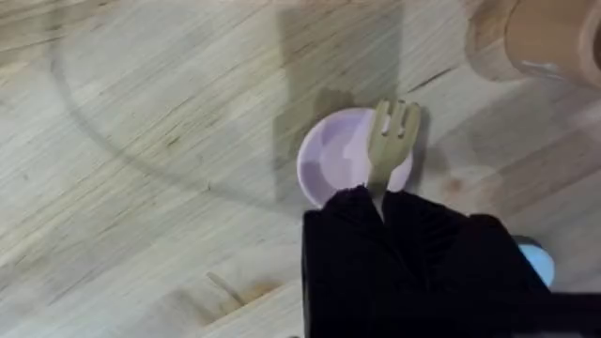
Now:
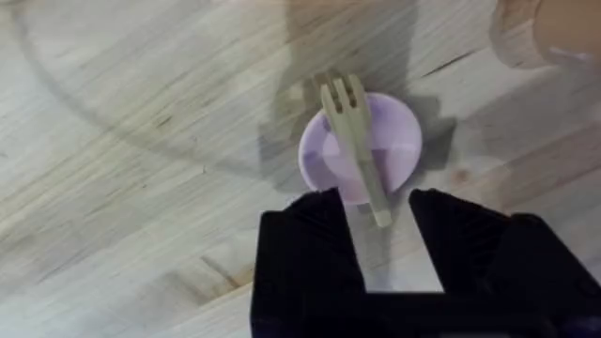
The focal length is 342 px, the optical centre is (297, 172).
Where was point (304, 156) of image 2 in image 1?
[303, 170]
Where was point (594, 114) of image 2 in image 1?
[575, 121]
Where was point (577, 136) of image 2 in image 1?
[561, 144]
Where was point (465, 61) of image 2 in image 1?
[446, 77]
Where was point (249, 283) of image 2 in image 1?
[254, 300]
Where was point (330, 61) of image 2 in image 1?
[322, 81]
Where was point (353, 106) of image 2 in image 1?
moved
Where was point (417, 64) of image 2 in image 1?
[402, 81]
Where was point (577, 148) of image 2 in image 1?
[564, 155]
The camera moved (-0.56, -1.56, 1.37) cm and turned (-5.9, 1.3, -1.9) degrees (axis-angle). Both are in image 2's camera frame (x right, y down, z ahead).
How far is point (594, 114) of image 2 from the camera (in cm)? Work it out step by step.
Match in image 1: (575, 121)
Lens distortion: small
Without the rotation = (575, 121) rotated by (5.9, -1.3, 1.9) degrees = (570, 95)
Parallax in x = 570 - 594 = -24 px
Pixels from centre = 570 - 297 = 273 px
Depth = (focal length * move right - pixels from centre * move ahead) / parallax = (342 * (-0.56) - 273 * 1.37) / (-24) = (-191.52 - 374.01) / (-24) = -565.53 / (-24) = 23.6 cm
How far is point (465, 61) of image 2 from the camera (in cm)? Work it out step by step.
Match in image 1: (446, 77)
Lens distortion: small
Without the rotation = (446, 77) rotated by (5.9, -1.3, 1.9) degrees = (445, 44)
Parallax in x = 445 - 465 = -20 px
Pixels from centre = 445 - 297 = 148 px
Depth = (focal length * move right - pixels from centre * move ahead) / parallax = (342 * (-0.56) - 148 * 1.37) / (-20) = (-191.52 - 202.76) / (-20) = -394.28 / (-20) = 19.7 cm
